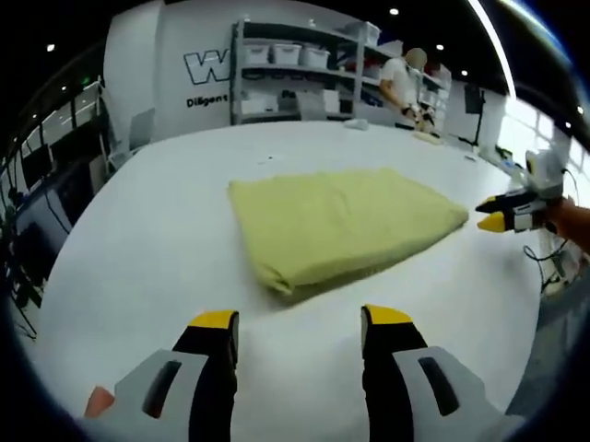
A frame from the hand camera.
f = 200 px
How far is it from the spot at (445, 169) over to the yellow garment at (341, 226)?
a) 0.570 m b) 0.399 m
a
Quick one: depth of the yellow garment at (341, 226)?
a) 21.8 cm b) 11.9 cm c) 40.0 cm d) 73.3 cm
a
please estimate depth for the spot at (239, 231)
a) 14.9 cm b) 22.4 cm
b
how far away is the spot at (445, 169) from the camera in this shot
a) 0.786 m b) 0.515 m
b
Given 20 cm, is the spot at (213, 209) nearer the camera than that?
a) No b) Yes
a
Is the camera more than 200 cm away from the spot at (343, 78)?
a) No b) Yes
b
